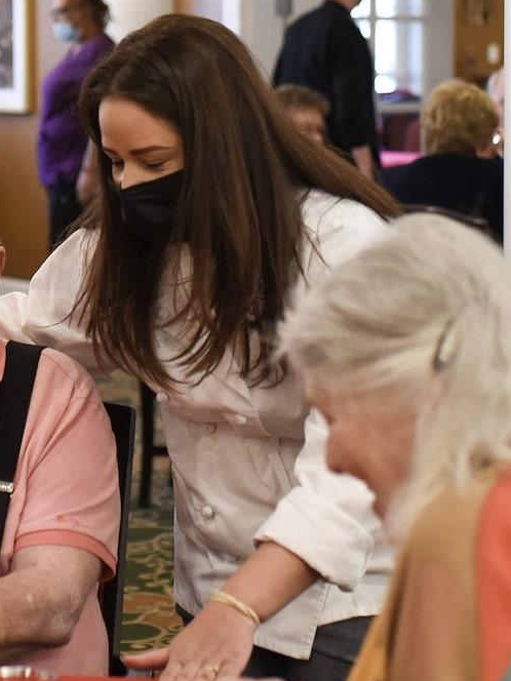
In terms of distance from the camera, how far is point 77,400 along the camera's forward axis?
2674 mm

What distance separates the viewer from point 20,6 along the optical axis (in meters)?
10.8

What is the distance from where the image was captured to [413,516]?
1.53m

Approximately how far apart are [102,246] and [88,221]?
4.7 inches

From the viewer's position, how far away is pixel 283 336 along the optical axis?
5.53ft

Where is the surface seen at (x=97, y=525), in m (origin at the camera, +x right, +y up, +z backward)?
(-0.22, -0.26, -2.61)

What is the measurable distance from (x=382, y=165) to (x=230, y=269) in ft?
19.6

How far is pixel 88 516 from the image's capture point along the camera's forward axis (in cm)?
261

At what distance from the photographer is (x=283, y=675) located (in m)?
2.63

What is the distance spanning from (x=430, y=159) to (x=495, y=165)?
23 cm

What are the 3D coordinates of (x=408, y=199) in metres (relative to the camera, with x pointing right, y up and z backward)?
(0.53, 0.49, -6.49)

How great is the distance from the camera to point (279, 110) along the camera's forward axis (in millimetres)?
2647

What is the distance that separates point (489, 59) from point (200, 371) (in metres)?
12.8

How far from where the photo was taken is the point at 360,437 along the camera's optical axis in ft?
5.33

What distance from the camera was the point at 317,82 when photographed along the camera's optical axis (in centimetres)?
829

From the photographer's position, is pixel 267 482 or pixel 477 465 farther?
pixel 267 482

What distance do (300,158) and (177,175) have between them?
18 centimetres

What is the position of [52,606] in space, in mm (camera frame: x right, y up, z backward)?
(-270, -355, -2491)

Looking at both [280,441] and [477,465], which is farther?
[280,441]

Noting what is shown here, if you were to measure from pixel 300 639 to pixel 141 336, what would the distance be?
0.49 metres

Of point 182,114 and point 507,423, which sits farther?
point 182,114
